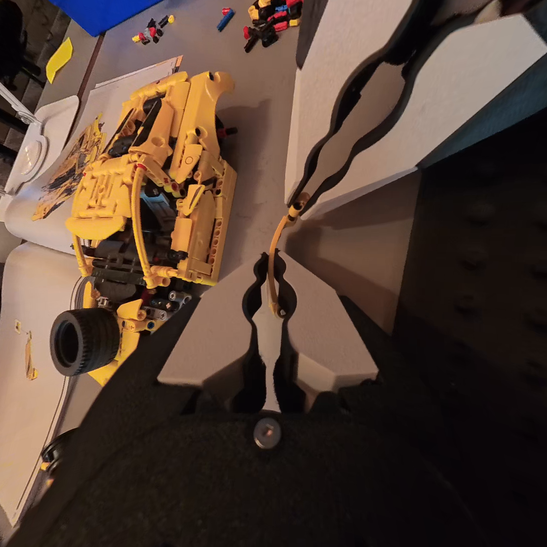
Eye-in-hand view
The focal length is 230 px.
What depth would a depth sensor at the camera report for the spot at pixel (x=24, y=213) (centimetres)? Roughly 27.9 cm
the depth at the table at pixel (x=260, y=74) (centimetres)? Roughly 21.8 cm
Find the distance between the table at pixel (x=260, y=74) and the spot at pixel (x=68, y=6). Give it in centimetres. Roughly 40.6 cm
